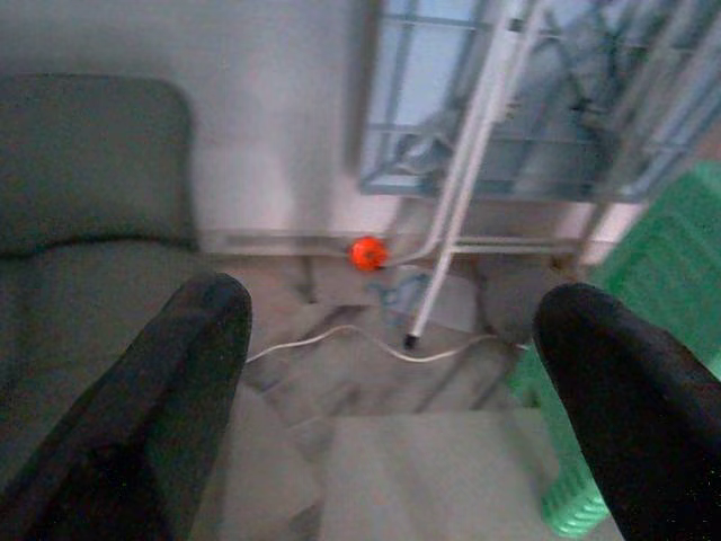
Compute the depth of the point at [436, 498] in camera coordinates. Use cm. 85.5cm
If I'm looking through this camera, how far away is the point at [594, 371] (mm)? 80mm
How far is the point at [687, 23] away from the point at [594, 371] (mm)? 1034mm
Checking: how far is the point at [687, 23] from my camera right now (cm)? 82.7cm
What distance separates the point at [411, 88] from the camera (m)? 0.891m
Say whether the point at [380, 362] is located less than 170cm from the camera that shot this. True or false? true
